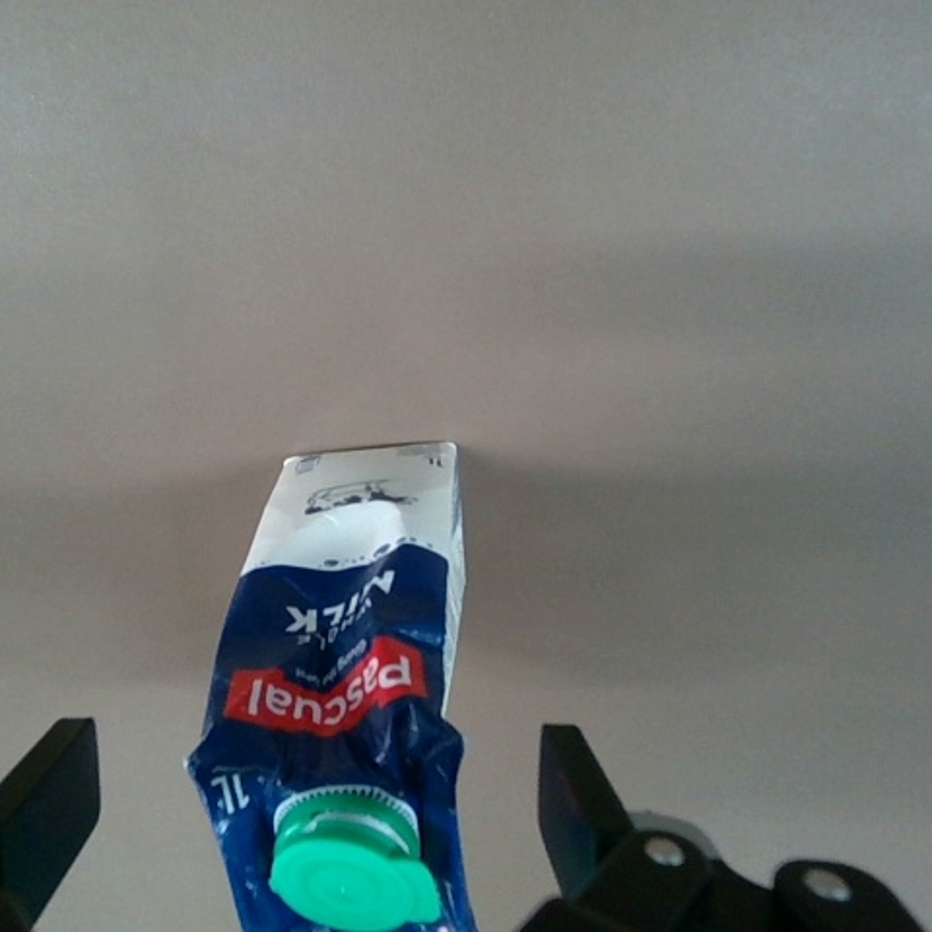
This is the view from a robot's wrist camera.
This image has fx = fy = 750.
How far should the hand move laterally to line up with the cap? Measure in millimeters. right: 6 millimeters
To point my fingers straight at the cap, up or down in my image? down
